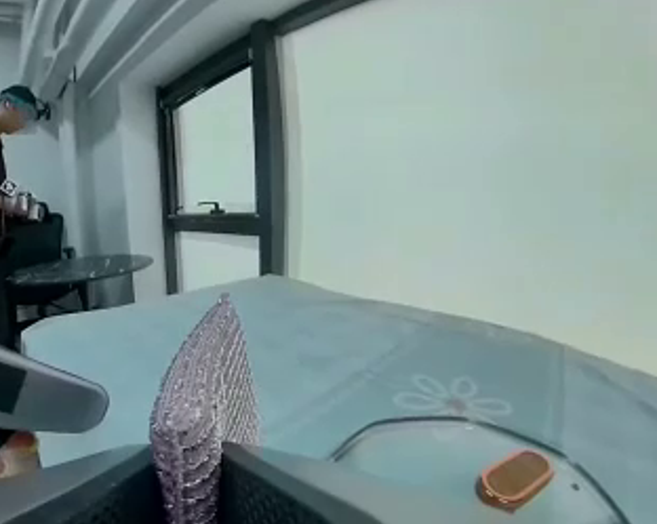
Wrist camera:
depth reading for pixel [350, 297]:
0.9 metres
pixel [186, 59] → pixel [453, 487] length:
2.0 metres
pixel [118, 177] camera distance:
1.7 metres
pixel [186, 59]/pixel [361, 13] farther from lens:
Pixel [186, 59]
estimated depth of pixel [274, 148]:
1.3 metres
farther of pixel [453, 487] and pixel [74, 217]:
Pixel [74, 217]
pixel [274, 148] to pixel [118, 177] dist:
1.1 metres
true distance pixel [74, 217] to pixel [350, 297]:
2.2 metres
